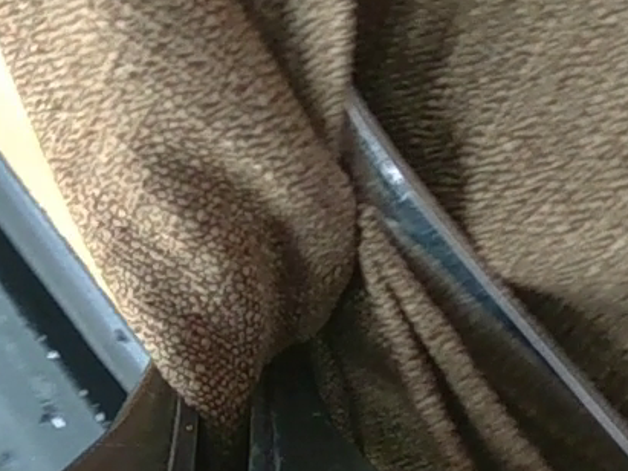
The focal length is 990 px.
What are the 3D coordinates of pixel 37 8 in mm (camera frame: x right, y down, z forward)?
(-32, -26, 112)

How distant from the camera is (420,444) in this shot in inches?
4.69

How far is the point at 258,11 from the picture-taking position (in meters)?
0.114

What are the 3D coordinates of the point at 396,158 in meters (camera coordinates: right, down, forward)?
(0.009, -0.009, 0.111)

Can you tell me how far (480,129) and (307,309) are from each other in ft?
0.098

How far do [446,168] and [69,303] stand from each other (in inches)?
5.23

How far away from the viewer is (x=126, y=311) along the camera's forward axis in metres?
0.116

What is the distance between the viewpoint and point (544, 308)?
0.111 m

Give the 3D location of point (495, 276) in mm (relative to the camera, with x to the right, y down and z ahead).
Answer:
(20, 5, 112)

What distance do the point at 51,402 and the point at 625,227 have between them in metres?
0.169

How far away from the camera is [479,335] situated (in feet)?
0.377

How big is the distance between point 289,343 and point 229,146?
28 mm

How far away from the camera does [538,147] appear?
10.4cm

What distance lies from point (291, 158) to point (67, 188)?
0.098ft

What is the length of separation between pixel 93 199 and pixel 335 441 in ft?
0.133

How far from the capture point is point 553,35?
9.8 centimetres

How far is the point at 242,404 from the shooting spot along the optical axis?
0.381 ft

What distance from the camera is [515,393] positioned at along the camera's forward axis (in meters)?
0.115
